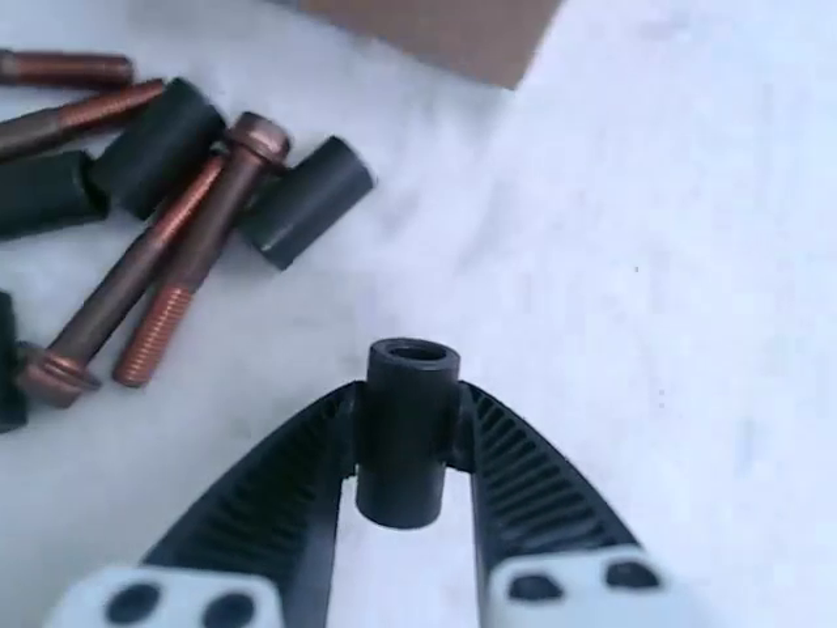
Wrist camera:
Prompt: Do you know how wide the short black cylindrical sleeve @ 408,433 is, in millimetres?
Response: About 20 mm across.

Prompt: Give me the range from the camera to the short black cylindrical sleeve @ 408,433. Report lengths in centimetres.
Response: Roughly 11.7 cm.

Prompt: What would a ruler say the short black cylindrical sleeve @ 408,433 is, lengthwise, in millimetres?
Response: I'd guess 40 mm.

